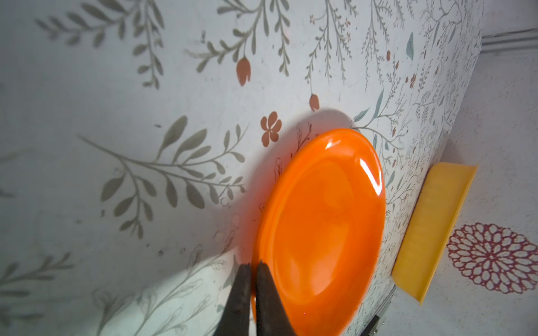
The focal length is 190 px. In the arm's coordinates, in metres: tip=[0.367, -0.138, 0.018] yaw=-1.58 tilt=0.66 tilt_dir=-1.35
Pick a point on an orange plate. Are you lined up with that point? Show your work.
Orange plate: pixel (320, 231)
Where the gripper would land if lowered vertically: (232, 252)
Gap right in the picture ≈ 0.073 m
Gap up in the picture ≈ -0.013 m, ignoring height (the point only appears above the landing spot because of the viewpoint)
Picture right, in the arm's axes = (cos(yaw), sin(yaw)) = (cos(-1.58), sin(-1.58)) = (-0.009, -1.000)
Picture up, in the arm's axes = (-sin(yaw), cos(yaw)) = (1.000, -0.009)
Move = gap right × picture right + gap up × picture up = 0.073 × (-0.009, -1.000) + (-0.013) × (1.000, -0.009) = (-0.014, -0.073) m
Goal = tip + move = (0.367, -0.138) + (-0.014, -0.073) = (0.353, -0.211) m
Distance to move = √((-0.014)² + (-0.073)²) = 0.074 m
Lined up (within 0.02 m)? 0.074 ≥ 0.02, so no
